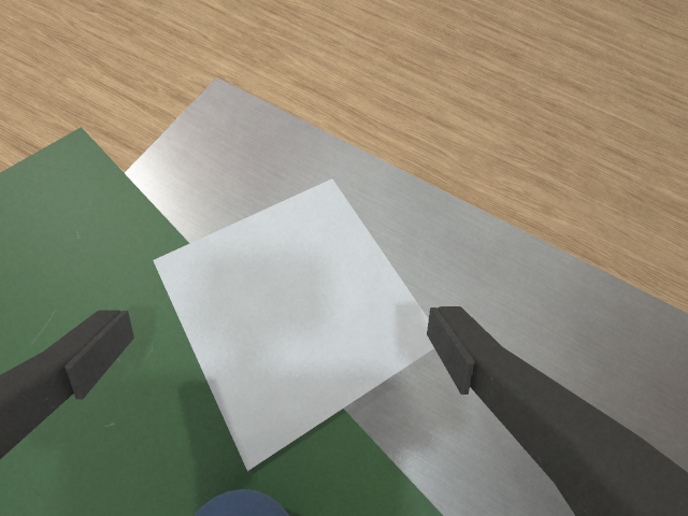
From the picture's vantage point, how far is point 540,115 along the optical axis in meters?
1.11

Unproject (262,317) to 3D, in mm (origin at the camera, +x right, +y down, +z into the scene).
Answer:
(-34, 24, 135)

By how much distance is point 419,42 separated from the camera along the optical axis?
3.791ft

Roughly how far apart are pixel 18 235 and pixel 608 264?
3.781ft

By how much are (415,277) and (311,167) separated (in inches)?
2.96

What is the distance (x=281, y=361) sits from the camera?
0.13 metres

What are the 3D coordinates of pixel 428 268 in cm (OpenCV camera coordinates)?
(3.8, 0.5, 16.1)

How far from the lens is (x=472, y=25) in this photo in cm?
122.9

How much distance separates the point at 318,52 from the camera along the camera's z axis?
106.8 centimetres

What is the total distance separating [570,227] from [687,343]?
0.92 m

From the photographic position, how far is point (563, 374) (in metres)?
0.15

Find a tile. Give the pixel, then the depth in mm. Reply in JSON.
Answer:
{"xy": [292, 316], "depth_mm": 137}

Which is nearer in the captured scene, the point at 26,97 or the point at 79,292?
the point at 79,292

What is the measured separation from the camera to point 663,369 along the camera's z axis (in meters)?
0.16

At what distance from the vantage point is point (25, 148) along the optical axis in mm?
783

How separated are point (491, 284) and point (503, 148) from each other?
3.324 ft
